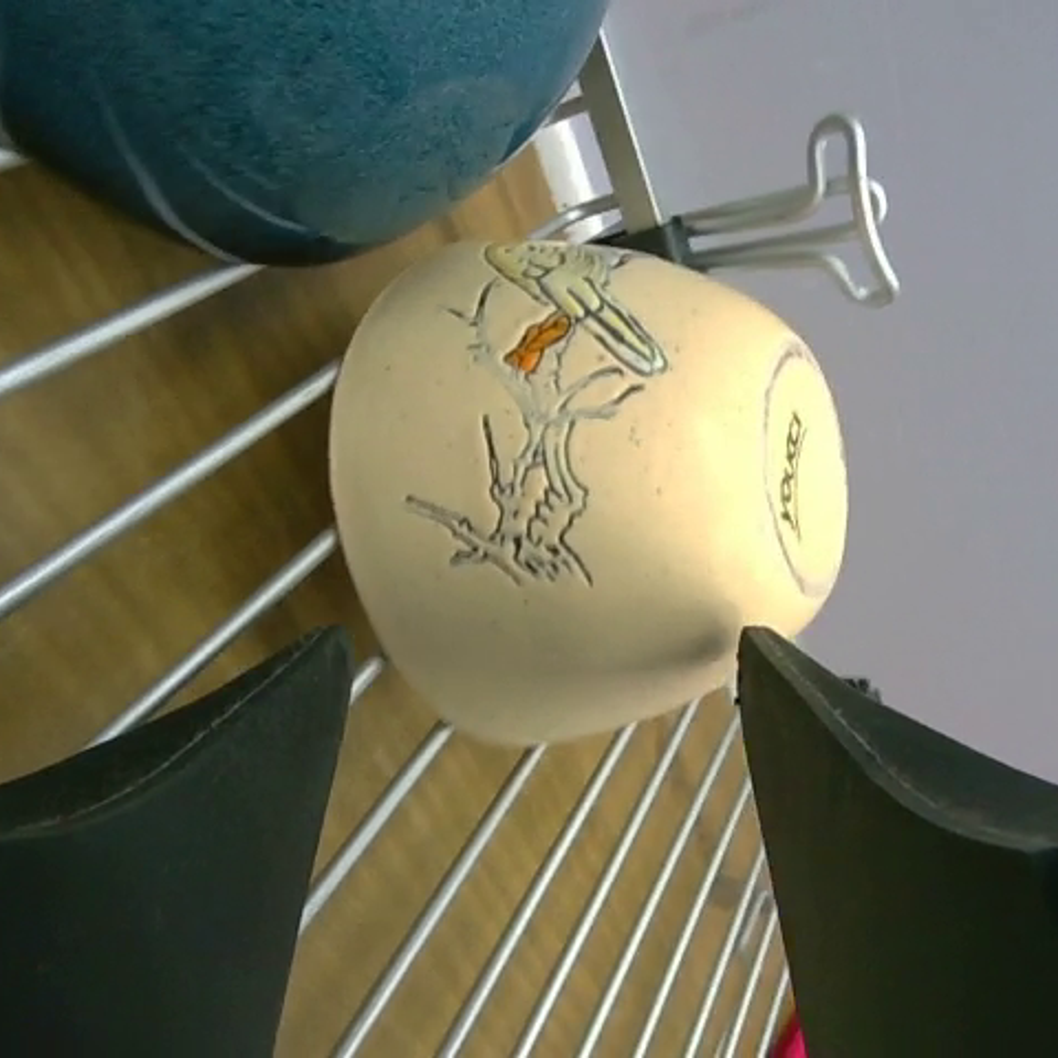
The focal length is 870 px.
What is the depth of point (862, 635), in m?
0.391
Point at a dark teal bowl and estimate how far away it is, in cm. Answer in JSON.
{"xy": [270, 131], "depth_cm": 10.4}
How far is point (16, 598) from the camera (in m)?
0.143
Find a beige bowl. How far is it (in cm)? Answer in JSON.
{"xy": [589, 461], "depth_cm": 13.4}
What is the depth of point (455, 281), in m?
0.147
